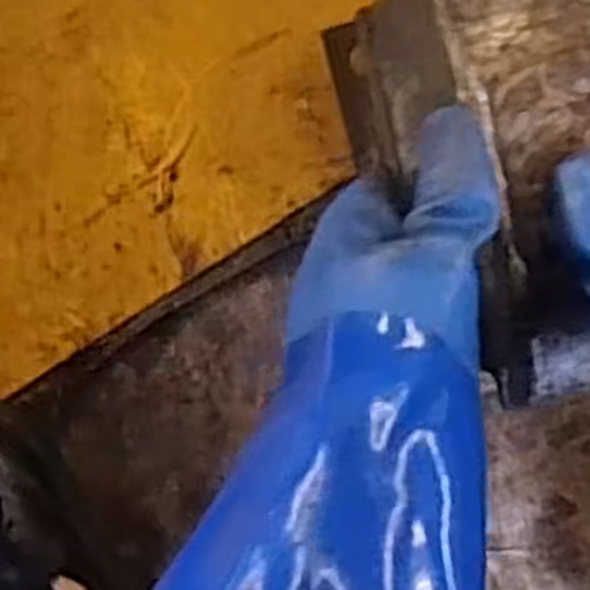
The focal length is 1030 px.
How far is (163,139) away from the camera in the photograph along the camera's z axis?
0.723 meters

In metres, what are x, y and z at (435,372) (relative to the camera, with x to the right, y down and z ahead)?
(0.047, 0.026, 0.356)

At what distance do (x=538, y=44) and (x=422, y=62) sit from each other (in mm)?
47

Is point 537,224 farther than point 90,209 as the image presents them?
No

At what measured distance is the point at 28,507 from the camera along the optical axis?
2.227ft

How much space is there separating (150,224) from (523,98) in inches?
14.86

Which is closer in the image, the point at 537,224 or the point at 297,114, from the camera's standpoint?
the point at 537,224

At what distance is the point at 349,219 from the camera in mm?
408

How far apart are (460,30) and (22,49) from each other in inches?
16.41

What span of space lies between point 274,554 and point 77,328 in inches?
17.34

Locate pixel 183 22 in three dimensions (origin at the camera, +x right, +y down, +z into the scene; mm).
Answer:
(-79, -194, 721)

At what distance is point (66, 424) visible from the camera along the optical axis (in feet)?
2.401

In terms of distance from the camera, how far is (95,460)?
732 millimetres

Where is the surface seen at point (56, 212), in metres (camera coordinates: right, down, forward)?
(-0.171, -0.059, 0.726)

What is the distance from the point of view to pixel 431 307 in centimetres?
36.3

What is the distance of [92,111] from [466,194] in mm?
411

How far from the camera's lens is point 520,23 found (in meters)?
0.399

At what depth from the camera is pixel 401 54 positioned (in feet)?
1.407

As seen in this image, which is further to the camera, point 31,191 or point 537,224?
point 31,191

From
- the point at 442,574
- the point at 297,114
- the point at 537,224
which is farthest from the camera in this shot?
the point at 297,114

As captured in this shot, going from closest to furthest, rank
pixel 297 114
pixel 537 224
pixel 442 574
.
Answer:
pixel 442 574
pixel 537 224
pixel 297 114

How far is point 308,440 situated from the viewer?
34.5cm

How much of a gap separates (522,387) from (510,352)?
0.143 feet
